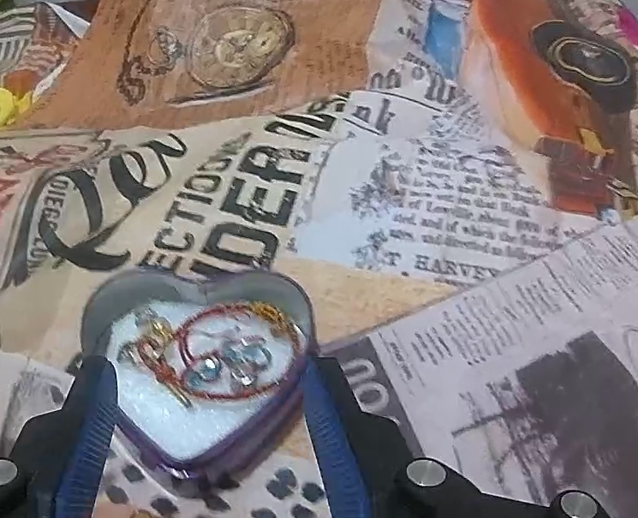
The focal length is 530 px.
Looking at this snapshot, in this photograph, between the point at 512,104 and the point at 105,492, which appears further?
the point at 512,104

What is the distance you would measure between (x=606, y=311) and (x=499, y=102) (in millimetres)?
333

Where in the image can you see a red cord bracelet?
(222, 324)

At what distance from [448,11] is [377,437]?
0.654 meters

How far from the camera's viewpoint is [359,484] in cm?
8.3

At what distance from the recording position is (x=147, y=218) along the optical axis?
0.305 meters

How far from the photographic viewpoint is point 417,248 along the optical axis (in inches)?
11.48

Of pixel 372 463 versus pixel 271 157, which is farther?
pixel 271 157

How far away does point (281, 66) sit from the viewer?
1.758ft

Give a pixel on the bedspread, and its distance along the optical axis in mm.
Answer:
(393, 191), 320 mm

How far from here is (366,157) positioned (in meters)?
0.337

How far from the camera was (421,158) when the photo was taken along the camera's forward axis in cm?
33.8

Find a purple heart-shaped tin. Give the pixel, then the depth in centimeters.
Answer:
(102, 315), 22.2 centimeters

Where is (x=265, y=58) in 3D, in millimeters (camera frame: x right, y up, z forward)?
(-54, 221, 554)

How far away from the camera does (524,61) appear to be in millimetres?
576

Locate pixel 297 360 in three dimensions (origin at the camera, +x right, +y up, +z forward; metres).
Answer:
(-0.008, -0.041, 0.215)

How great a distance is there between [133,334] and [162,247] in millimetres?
82

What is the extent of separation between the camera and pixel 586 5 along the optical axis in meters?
0.596

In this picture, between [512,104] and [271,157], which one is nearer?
[271,157]

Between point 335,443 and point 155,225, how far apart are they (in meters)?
0.233
